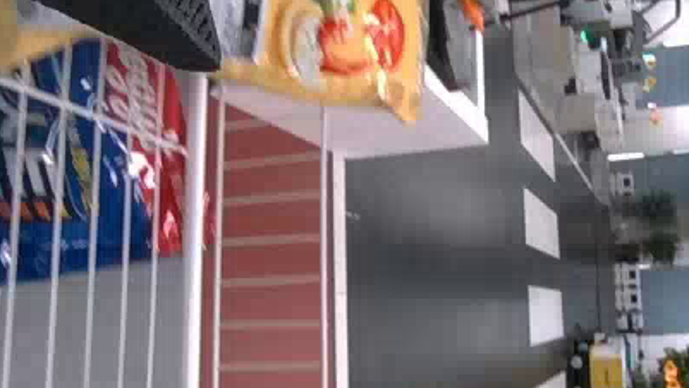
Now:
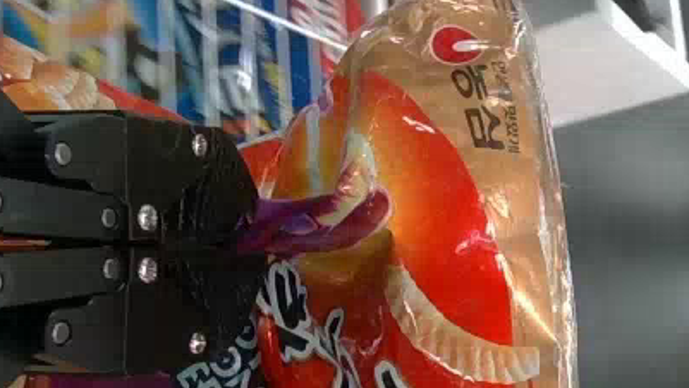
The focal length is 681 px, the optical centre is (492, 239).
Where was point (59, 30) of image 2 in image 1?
out of view
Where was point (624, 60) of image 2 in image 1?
[428, 109]
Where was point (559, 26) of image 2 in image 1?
hidden
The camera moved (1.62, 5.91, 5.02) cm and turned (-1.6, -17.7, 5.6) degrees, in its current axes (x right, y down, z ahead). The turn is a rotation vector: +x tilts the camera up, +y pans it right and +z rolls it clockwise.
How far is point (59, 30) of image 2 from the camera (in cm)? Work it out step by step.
Same point in image 1: out of view, so can't triangulate
Depth by eye ≈ 40.5 cm
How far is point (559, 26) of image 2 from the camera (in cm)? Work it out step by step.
Same point in image 1: hidden, so can't triangulate
Depth by eye ≈ 174.0 cm
